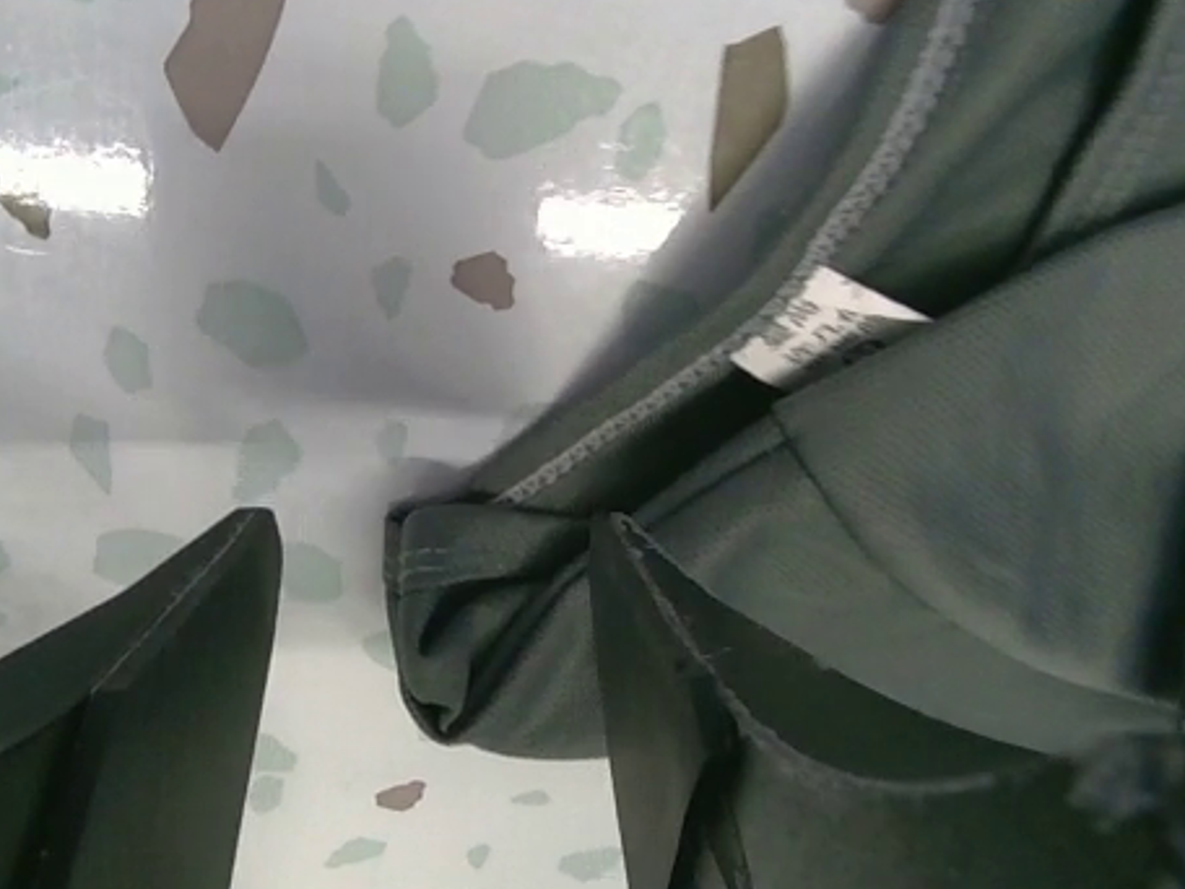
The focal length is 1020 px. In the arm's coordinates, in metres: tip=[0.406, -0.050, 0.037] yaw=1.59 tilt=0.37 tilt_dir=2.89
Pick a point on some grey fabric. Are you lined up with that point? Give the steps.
Grey fabric: at (1022, 523)
Spot straight below the gripper: (421, 444)
Offset right in the image ≈ 0.105 m
Offset up in the image ≈ -0.015 m
Image right, in the arm's axes = (cos(yaw), sin(yaw)) = (cos(1.59), sin(1.59)) = (-0.019, 1.000)
Image up, in the arm's axes = (-sin(yaw), cos(yaw)) = (-1.000, -0.019)
Move = offset right · image right + offset up · image up = 0.105 · (-0.019, 1.000) + (-0.015) · (-1.000, -0.019) = (0.013, 0.105) m
New position = tip + move = (0.406, -0.050) + (0.013, 0.105) = (0.419, 0.055) m
Length of the move = √(0.013² + 0.105²) = 0.106 m
Lined up (within 0.02 m)? 0.106 ≥ 0.02, so no
